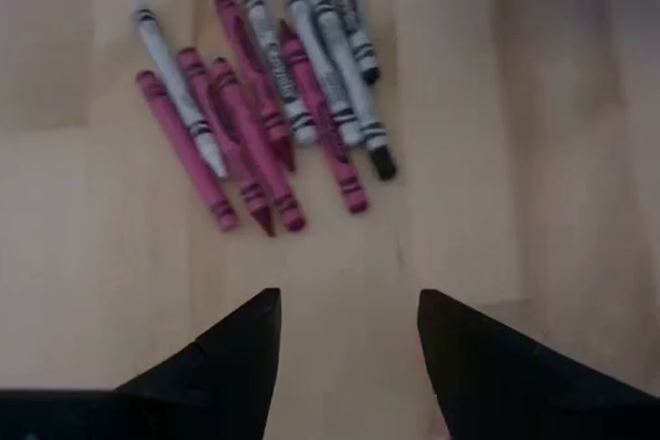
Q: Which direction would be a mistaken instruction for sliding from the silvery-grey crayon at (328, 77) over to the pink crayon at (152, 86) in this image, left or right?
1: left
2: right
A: 2: right
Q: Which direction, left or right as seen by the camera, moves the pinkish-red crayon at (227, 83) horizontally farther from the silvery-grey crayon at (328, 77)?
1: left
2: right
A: 1: left
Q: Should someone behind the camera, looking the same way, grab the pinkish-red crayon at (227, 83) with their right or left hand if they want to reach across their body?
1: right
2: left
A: 1: right
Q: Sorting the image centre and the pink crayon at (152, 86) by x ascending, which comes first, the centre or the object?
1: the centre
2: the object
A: 2: the object
